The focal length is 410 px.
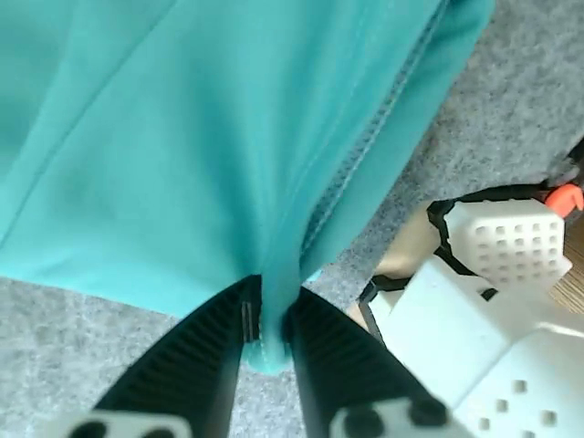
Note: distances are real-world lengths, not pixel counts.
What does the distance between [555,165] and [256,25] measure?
0.162 m

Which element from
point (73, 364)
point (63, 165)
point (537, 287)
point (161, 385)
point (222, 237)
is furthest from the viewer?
point (537, 287)

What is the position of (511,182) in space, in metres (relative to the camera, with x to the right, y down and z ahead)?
(0.105, -0.018, 0.196)

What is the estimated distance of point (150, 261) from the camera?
0.464 ft

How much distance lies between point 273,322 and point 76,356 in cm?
9.5

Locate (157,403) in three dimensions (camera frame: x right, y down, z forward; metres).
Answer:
(-0.026, 0.036, 0.081)

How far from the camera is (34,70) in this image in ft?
0.358

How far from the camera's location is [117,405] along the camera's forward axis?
0.260ft

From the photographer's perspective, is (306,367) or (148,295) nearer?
(306,367)

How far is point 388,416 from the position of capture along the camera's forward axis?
0.074 metres

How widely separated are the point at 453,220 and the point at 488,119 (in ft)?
0.151

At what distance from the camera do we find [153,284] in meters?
0.146

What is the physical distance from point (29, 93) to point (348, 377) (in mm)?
109

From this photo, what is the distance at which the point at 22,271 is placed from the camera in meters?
0.133

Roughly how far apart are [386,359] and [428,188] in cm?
10.5

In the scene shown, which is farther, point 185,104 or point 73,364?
point 73,364

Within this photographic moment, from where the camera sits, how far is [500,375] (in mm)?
125

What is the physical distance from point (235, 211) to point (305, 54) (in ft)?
0.182

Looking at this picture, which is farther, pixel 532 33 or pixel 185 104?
pixel 532 33

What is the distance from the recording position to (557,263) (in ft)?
0.700

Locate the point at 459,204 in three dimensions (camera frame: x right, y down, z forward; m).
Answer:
(0.077, -0.007, 0.188)

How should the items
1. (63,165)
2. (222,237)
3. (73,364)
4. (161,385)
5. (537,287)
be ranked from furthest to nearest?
(537,287) > (73,364) > (222,237) > (63,165) > (161,385)

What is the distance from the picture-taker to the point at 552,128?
186 mm
